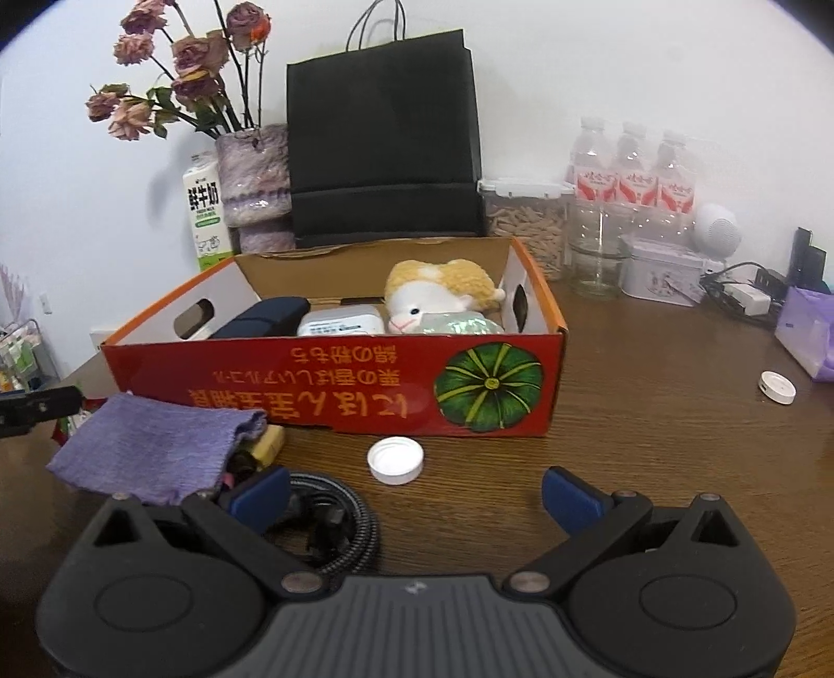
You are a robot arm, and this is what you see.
> In the OpenGL convention, where the camera looks down the negative z axis, which object has the more negative z value, the yellow-and-white plush toy or the white round lid?
[a] the white round lid
[b] the yellow-and-white plush toy
[b]
> When handing tools across in bottom-to-top image order, which of the white round lid or the white wipes pack passes over first?
[a] the white round lid
[b] the white wipes pack
[a]
